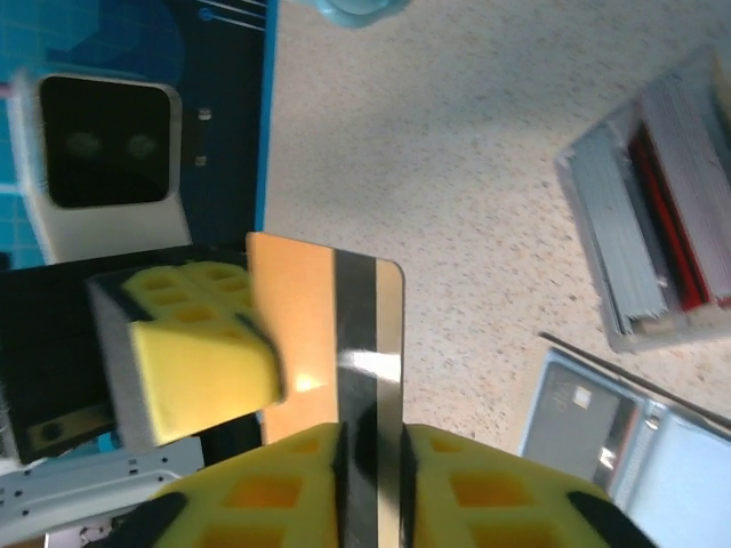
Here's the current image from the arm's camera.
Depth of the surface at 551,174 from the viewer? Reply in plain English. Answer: The range from the camera to the surface at 551,174 is 28.3 centimetres.
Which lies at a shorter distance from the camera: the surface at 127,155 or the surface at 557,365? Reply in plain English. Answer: Of the surface at 127,155 and the surface at 557,365, the camera is closer to the surface at 127,155.
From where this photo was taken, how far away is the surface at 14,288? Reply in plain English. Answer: The camera's distance to the surface at 14,288 comes out to 13.6 centimetres.
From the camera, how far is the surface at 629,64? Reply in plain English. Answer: The range from the camera to the surface at 629,64 is 24.0 centimetres.
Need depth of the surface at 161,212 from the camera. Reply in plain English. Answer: The camera is separated from the surface at 161,212 by 17.0 centimetres.
